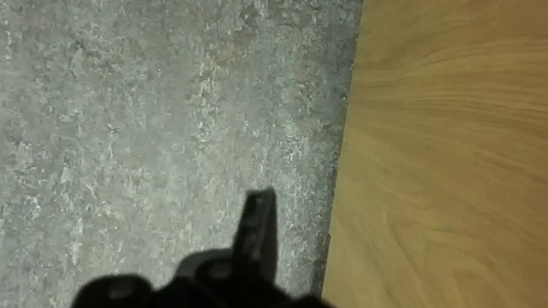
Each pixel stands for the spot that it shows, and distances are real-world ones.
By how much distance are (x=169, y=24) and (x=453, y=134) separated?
1.917 feet

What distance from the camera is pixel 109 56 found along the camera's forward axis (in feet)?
2.843

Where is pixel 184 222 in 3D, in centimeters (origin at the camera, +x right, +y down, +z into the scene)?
(-13.7, 10.6, 89.5)

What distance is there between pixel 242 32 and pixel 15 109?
357 mm

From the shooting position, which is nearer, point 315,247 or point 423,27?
point 423,27

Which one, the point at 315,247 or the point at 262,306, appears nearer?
the point at 262,306

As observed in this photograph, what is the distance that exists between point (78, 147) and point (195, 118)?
0.180m

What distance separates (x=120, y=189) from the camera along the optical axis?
88.9 centimetres

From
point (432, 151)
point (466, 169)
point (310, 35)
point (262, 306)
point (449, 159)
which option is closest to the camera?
point (262, 306)

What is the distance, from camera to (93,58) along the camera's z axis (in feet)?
2.842

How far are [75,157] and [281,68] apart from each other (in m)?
0.339

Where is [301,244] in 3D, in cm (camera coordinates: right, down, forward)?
(4.5, 14.3, 90.0)

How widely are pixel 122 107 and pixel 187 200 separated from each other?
172 millimetres

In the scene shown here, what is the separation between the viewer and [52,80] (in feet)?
2.853

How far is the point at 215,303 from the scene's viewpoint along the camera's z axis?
0.108 meters

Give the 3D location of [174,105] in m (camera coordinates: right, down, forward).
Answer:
(-0.150, -0.074, 0.876)

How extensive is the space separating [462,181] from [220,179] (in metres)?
0.571

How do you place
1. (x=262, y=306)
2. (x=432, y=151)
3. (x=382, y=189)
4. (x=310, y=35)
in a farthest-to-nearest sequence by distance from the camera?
(x=310, y=35) → (x=382, y=189) → (x=432, y=151) → (x=262, y=306)

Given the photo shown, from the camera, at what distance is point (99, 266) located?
0.902 metres

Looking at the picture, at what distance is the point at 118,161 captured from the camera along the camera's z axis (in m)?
0.884

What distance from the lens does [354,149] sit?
27.17 inches

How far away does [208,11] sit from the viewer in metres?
0.860
